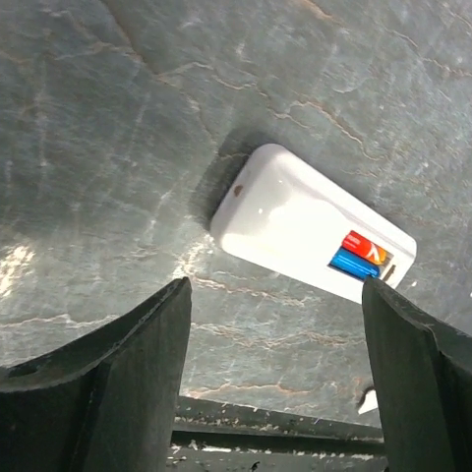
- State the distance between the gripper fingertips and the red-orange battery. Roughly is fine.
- Approx. 8 centimeters.
